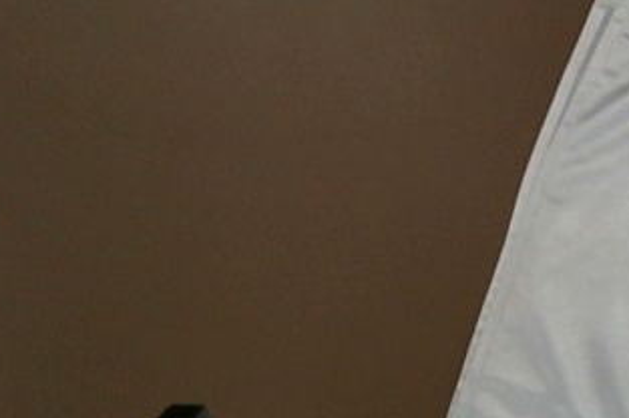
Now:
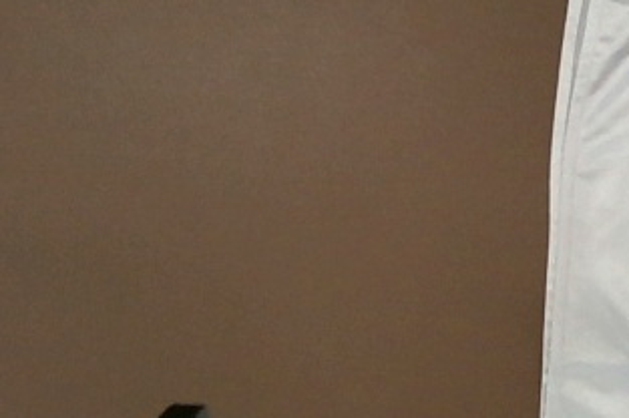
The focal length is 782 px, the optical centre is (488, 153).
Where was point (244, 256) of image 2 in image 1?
[210, 184]
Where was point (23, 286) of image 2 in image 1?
[2, 154]
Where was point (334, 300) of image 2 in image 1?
[282, 250]
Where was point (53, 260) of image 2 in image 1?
[36, 138]
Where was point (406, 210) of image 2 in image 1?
[374, 184]
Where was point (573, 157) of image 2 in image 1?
[547, 179]
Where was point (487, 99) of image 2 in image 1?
[479, 99]
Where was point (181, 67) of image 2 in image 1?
out of view
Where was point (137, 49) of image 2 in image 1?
out of view
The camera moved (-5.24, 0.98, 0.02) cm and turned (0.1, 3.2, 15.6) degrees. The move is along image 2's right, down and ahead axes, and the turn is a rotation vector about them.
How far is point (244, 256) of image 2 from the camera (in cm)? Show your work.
In image 1: (210, 184)
Lens distortion: small
With the camera's turn undone = (210, 184) rotated by (-0.1, -3.2, -15.6) degrees = (180, 267)
Parallax in x = 180 - 244 = -64 px
Pixels from centre = 180 - 488 = -308 px
Depth = (focal length · move right - pixels from centre · move ahead) / parallax = (782 · (-5.24) - (-308) · 0.02) / (-64) = (-4097.68 - (-6.16)) / (-64) = -4091.52 / (-64) = 63.9 cm
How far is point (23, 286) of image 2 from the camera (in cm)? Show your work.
In image 1: (2, 154)
Lens distortion: small
With the camera's turn undone = (2, 154) rotated by (-0.1, -3.2, -15.6) degrees = (-41, 297)
Parallax in x = -41 - 23 = -64 px
Pixels from centre = -41 - 488 = -529 px
Depth = (focal length · move right - pixels from centre · move ahead) / parallax = (782 · (-5.24) - (-529) · 0.02) / (-64) = (-4097.68 - (-10.58)) / (-64) = -4087.1 / (-64) = 63.9 cm
